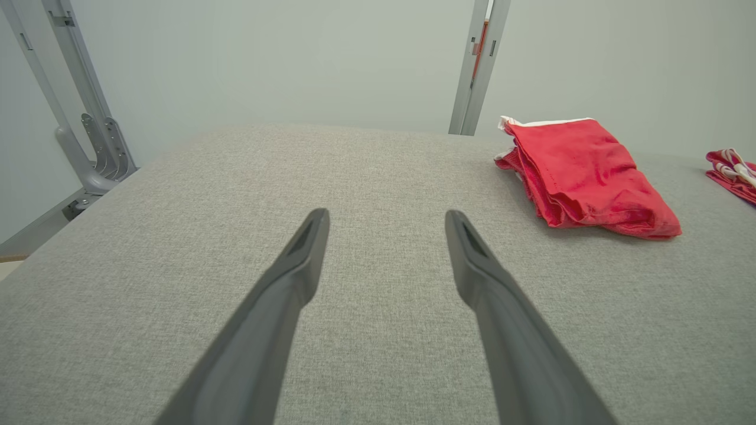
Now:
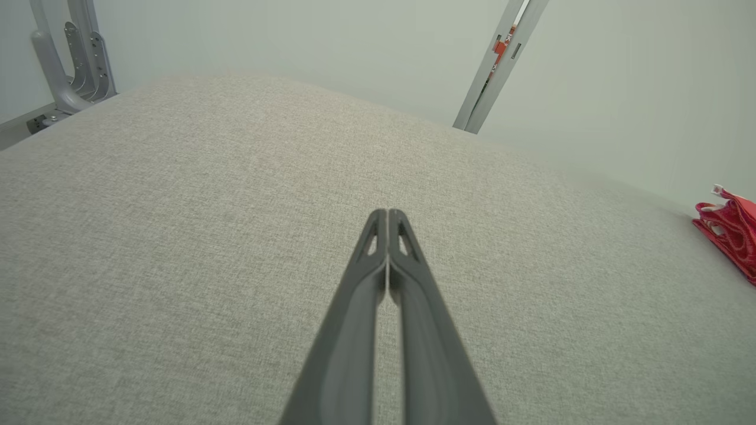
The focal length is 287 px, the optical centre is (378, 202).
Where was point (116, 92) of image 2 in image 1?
[136, 167]
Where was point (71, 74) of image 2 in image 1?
[93, 159]
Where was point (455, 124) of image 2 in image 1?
[450, 129]
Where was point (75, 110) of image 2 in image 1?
[104, 190]
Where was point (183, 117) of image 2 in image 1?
[196, 179]
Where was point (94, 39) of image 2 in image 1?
[109, 123]
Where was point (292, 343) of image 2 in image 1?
[317, 360]
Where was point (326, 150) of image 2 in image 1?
[325, 182]
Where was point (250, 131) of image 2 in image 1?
[255, 179]
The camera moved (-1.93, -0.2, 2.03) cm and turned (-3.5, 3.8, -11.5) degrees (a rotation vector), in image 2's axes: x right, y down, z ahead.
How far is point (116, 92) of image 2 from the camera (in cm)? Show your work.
In image 1: (136, 167)
Lens distortion: too large to triangulate
Depth by eye ≈ 82.0 cm
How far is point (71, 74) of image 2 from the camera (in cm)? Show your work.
In image 1: (93, 159)
Lens distortion: too large to triangulate
Depth by eye ≈ 74.4 cm
